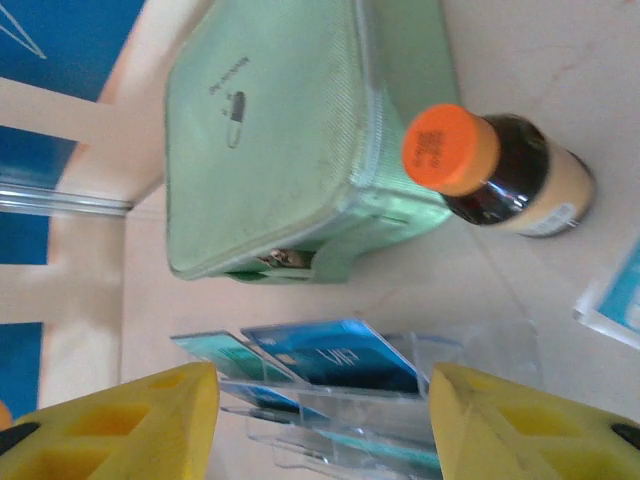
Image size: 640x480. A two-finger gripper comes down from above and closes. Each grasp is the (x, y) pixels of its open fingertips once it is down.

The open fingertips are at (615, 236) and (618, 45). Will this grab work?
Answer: No

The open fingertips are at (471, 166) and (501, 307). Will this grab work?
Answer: No

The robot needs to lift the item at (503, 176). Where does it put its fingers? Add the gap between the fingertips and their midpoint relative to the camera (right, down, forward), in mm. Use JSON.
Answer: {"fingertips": [[484, 247], [511, 88]], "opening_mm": 59, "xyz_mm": [67, -26, 145]}

